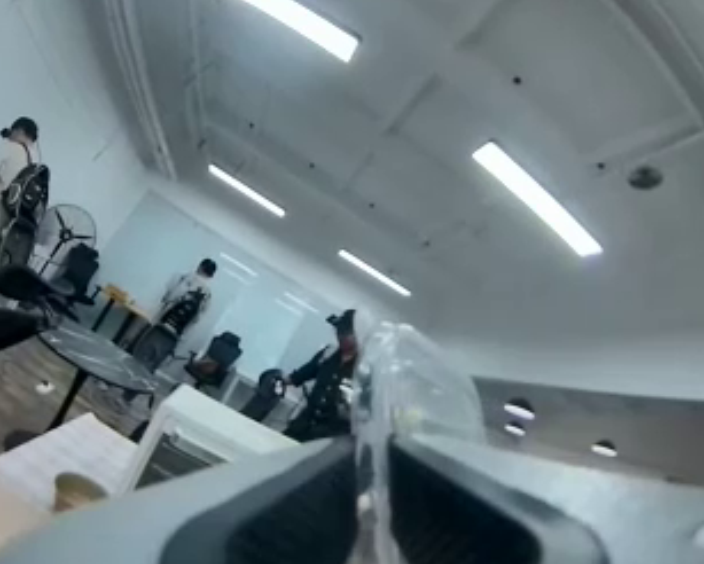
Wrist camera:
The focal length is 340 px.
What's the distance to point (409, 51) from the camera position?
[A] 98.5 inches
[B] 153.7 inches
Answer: A
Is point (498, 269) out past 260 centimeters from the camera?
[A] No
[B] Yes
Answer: B
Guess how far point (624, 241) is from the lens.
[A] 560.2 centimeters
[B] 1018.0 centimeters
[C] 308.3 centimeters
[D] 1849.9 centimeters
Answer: C
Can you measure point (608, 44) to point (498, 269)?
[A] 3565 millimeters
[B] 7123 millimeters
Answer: A
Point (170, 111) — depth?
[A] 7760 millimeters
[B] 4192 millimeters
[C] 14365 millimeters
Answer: B
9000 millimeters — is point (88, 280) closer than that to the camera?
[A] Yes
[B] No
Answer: A
